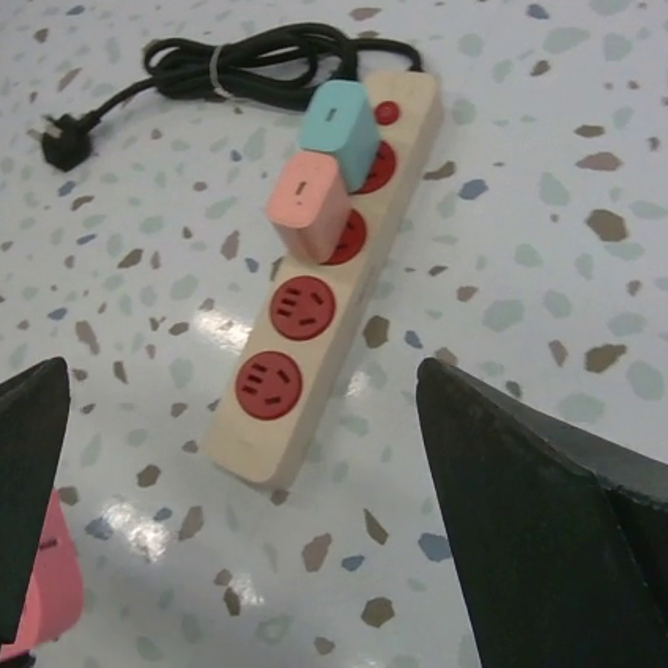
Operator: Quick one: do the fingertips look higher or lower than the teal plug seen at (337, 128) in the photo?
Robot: The fingertips are lower in the photo.
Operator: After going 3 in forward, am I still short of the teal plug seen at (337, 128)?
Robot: Yes.
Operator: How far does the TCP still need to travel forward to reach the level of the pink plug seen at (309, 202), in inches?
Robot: Along where the gripper points, the separation between its tips and the pink plug seen at (309, 202) is 5.8 in.
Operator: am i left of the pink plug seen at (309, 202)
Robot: Yes.
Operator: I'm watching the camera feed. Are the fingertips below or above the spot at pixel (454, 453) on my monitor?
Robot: The fingertips appear above the spot at pixel (454, 453) in the camera image.
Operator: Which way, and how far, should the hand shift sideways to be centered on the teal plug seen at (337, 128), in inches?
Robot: The lateral shift required before the jaws line up with the teal plug seen at (337, 128) is 1.8 in right.
